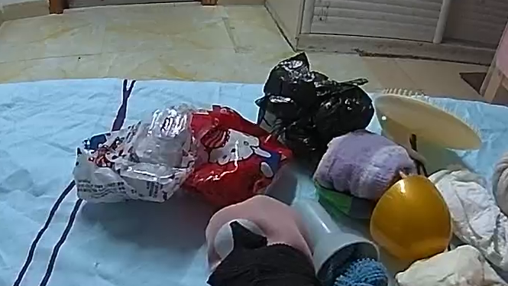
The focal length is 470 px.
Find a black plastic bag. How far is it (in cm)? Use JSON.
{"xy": [312, 107], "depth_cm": 26.6}
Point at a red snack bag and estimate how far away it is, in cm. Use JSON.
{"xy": [231, 160], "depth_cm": 23.5}
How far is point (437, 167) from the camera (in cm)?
28.2
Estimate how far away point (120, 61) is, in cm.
192.3
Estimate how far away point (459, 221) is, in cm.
22.8
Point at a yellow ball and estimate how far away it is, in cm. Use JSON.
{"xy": [411, 218], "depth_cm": 20.5}
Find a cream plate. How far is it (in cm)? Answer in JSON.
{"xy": [423, 131], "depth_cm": 27.5}
